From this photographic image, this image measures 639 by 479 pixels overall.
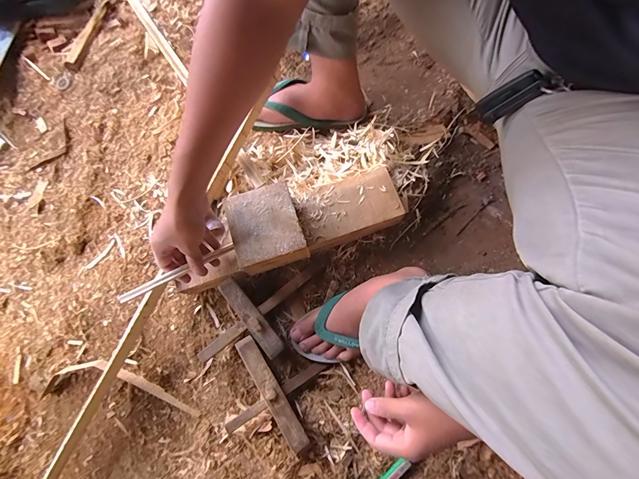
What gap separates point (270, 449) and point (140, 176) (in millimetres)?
547

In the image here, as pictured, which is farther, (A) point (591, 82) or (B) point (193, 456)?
(B) point (193, 456)

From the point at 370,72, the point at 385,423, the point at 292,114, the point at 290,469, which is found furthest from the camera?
the point at 370,72

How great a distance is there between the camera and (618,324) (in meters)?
0.139

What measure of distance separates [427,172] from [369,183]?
0.389 feet

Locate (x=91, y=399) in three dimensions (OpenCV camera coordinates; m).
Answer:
(-0.341, 0.240, 0.482)

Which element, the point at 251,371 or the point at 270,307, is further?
the point at 270,307

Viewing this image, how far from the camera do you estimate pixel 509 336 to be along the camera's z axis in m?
0.194

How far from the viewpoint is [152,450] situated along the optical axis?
21.09 inches

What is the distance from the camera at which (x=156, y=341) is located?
0.570 m

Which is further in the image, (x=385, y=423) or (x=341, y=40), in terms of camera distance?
(x=341, y=40)

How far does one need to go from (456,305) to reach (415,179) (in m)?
0.358

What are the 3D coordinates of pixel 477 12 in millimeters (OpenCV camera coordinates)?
(181, -259, 368)

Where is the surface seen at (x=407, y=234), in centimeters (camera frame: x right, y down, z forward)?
(16.4, -0.9, 59.7)

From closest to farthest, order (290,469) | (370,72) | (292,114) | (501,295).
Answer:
(501,295), (290,469), (292,114), (370,72)

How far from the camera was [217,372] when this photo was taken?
21.86 inches

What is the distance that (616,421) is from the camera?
132mm

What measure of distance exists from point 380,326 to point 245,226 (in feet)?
0.811

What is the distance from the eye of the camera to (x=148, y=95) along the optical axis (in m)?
0.671

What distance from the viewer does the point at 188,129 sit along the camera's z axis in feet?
1.201

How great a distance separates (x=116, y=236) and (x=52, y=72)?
40.9 centimetres

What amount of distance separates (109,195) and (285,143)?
14.26 inches

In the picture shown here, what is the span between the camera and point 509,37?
0.362m
